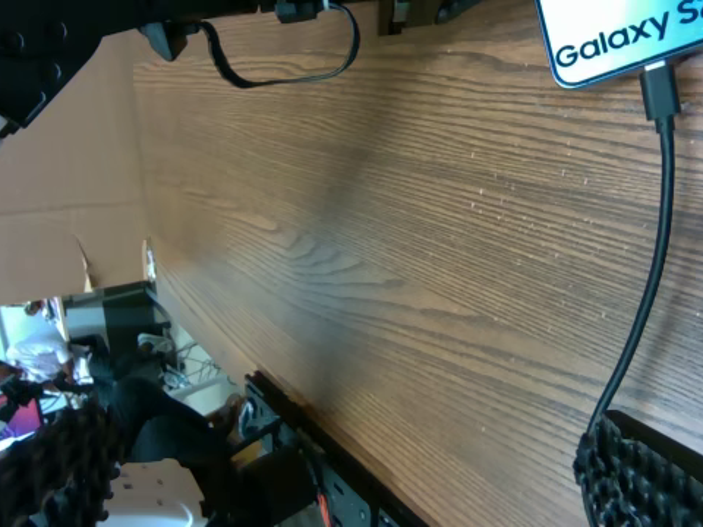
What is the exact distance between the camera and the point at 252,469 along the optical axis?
17.71 inches

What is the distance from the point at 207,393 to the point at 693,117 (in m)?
3.41

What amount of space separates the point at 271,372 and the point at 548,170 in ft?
1.38

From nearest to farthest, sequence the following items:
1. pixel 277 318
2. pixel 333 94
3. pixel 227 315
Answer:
pixel 333 94 < pixel 277 318 < pixel 227 315

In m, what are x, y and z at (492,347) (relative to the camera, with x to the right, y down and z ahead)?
(0.091, 0.054, 0.304)

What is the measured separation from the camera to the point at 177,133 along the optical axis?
67.3 cm

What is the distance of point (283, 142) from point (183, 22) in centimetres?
24.5

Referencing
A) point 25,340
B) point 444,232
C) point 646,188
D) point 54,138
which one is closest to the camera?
point 646,188

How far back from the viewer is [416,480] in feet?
1.29

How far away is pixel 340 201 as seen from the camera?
0.40 m

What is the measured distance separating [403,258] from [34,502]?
11.79 inches

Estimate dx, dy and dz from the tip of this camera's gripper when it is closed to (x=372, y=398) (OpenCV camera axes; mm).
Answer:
(17, 85, 325)

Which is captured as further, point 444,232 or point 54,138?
point 54,138

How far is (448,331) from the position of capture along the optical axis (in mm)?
332

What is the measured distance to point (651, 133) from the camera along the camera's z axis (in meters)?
0.21

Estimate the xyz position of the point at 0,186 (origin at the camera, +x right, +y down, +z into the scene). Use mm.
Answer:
(-544, -119, 744)

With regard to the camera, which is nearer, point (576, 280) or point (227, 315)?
point (576, 280)

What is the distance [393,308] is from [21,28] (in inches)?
11.03

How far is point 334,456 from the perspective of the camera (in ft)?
1.52

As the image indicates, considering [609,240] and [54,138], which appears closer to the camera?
[609,240]

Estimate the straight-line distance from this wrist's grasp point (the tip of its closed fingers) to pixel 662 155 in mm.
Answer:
189

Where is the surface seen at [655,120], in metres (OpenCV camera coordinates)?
(0.133, -0.062, 0.203)

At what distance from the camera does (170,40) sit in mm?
211

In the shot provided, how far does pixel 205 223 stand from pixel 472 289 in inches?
17.54

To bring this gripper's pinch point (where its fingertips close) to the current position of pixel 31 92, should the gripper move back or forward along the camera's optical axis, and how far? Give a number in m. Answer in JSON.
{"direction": "forward", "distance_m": 0.086}

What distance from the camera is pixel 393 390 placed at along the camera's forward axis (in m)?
0.39

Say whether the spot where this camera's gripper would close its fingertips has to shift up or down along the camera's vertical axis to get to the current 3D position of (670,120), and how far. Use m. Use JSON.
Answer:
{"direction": "up", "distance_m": 0.096}
